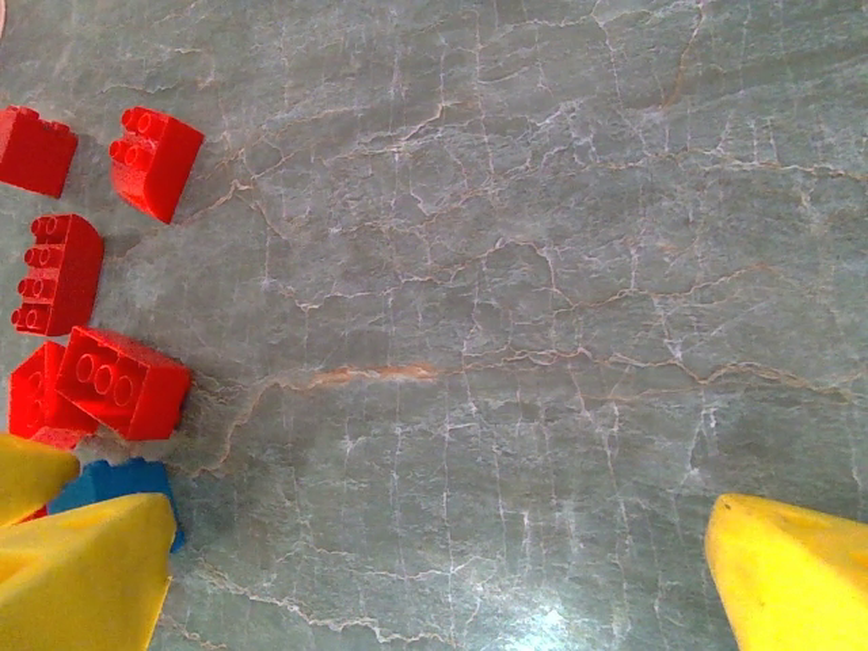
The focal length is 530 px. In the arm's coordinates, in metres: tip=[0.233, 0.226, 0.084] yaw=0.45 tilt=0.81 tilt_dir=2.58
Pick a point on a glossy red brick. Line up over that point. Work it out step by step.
Glossy red brick: pixel (37, 148)
Spot straight below the gripper: (557, 487)
Error right in the picture ≈ -0.283 m
Error up in the picture ≈ 0.173 m
Picture right, in the arm's axes = (cos(yaw), sin(yaw)) = (cos(0.45), sin(0.45)) = (0.900, 0.435)
Picture up, in the arm's axes = (-sin(yaw), cos(yaw)) = (-0.435, 0.900)
Move = error right × picture right + error up × picture up = -0.283 × (0.900, 0.435) + 0.173 × (-0.435, 0.900) = (-0.330, 0.033) m
New position = tip + move = (0.233, 0.226) + (-0.330, 0.033) = (-0.097, 0.259) m
Distance to move = √((-0.330)² + 0.033²) = 0.332 m
Lined up to begin with (within 0.02 m)? 0.332 ≥ 0.02, so no
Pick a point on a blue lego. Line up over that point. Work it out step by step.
Blue lego: pixel (101, 482)
Spot straight below the gripper: (557, 487)
Error right in the picture ≈ -0.176 m
Error up in the picture ≈ -0.004 m
Picture right, in the arm's axes = (cos(yaw), sin(yaw)) = (cos(0.45), sin(0.45)) = (0.900, 0.435)
Picture up, in the arm's axes = (-sin(yaw), cos(yaw)) = (-0.435, 0.900)
Move = error right × picture right + error up × picture up = -0.176 × (0.900, 0.435) + (-0.004) × (-0.435, 0.900) = (-0.157, -0.080) m
New position = tip + move = (0.233, 0.226) + (-0.157, -0.080) = (0.076, 0.146) m
Distance to move = √((-0.157)² + (-0.080)²) = 0.176 m
Lined up to begin with (within 0.02 m)? 0.176 ≥ 0.02, so no
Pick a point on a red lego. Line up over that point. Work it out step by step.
Red lego: pixel (155, 152)
Spot straight below the gripper: (557, 487)
Error right in the picture ≈ -0.174 m
Error up in the picture ≈ 0.142 m
Picture right, in the arm's axes = (cos(yaw), sin(yaw)) = (cos(0.45), sin(0.45)) = (0.900, 0.435)
Picture up, in the arm's axes = (-sin(yaw), cos(yaw)) = (-0.435, 0.900)
Move = error right × picture right + error up × picture up = -0.174 × (0.900, 0.435) + 0.142 × (-0.435, 0.900) = (-0.218, 0.052) m
New position = tip + move = (0.233, 0.226) + (-0.218, 0.052) = (0.015, 0.278) m
Distance to move = √((-0.218)² + 0.052²) = 0.224 m
Lined up to begin with (within 0.02 m)? 0.224 ≥ 0.02, so no
